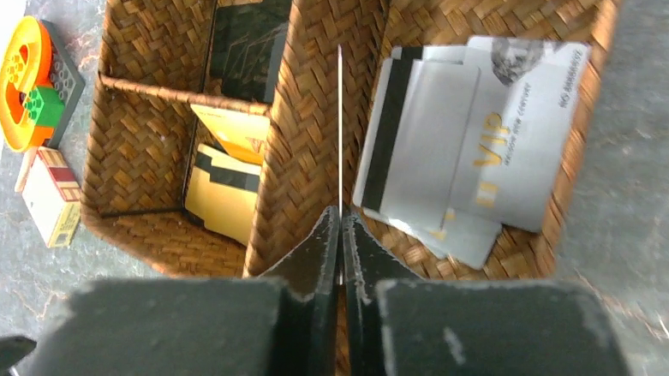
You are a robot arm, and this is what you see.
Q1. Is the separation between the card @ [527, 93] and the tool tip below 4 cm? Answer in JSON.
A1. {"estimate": false}

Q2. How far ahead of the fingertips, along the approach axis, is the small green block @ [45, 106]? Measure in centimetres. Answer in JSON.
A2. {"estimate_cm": 21.7}

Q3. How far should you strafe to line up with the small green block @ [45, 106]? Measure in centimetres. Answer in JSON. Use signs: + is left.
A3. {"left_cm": 31.5}

